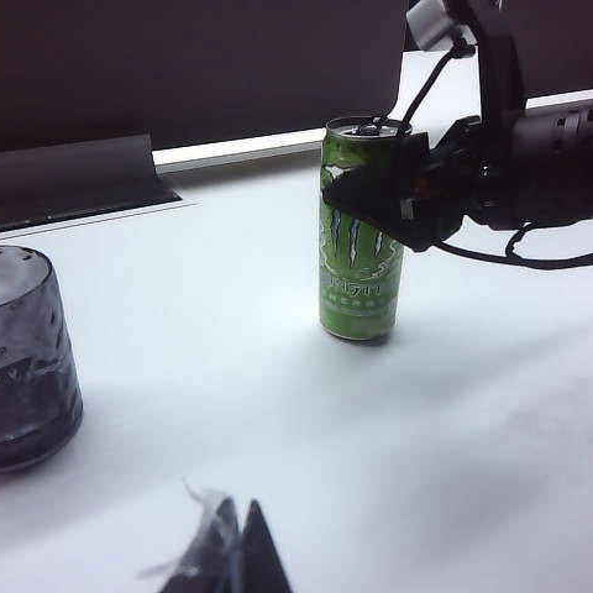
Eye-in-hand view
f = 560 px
forward TCP travel left to the metal can (cm) = 26.7
the metal can left/right from fingers (cm) = right by 5.1
